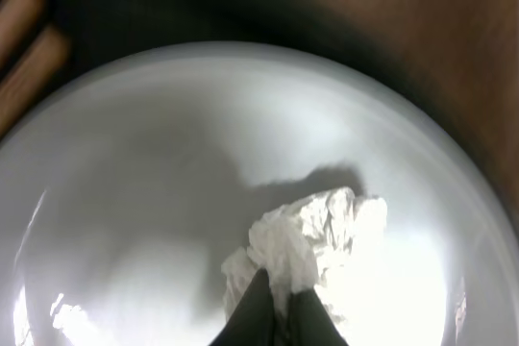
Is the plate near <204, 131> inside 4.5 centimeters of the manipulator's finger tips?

no

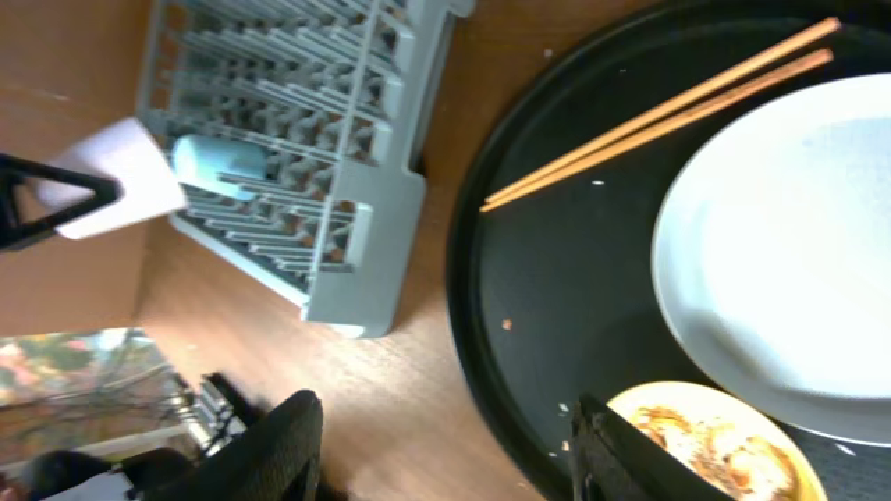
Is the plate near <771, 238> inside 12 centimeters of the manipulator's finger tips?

no

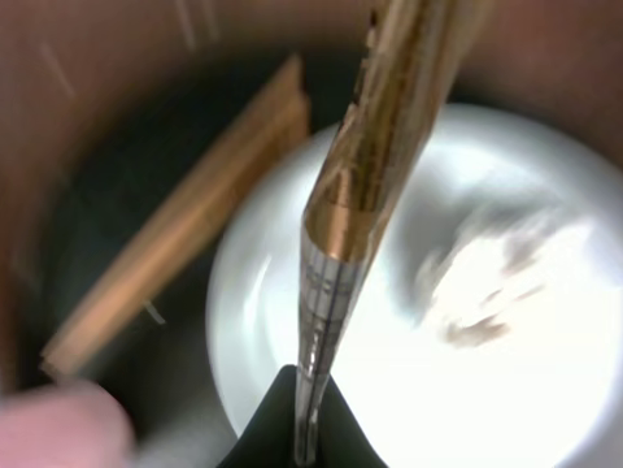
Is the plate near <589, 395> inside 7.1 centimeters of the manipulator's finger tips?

no

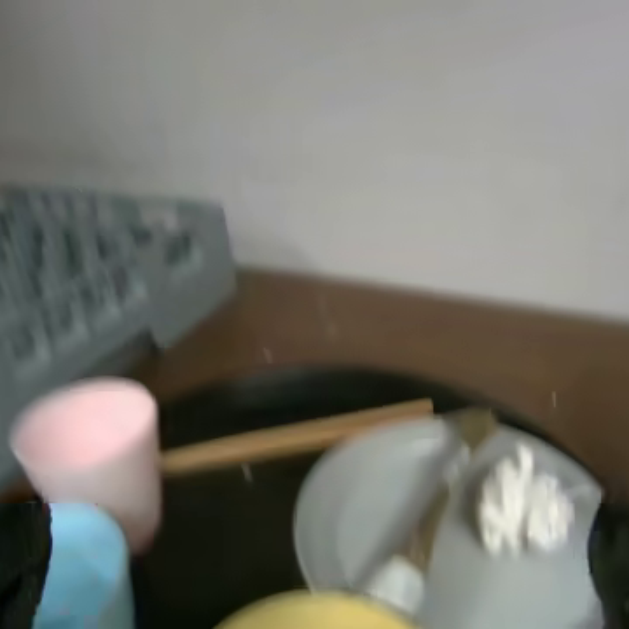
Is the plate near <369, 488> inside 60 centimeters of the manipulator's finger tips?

yes

